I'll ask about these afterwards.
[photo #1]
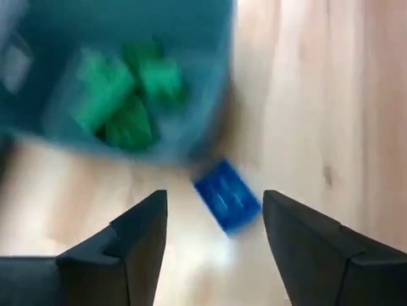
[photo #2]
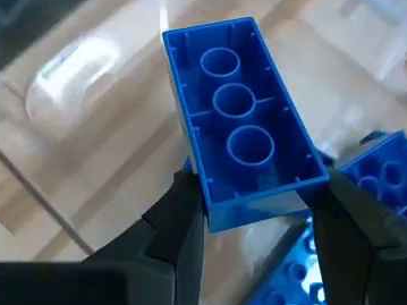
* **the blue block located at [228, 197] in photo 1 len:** 4.9 cm
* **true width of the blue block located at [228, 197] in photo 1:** 3.4 cm
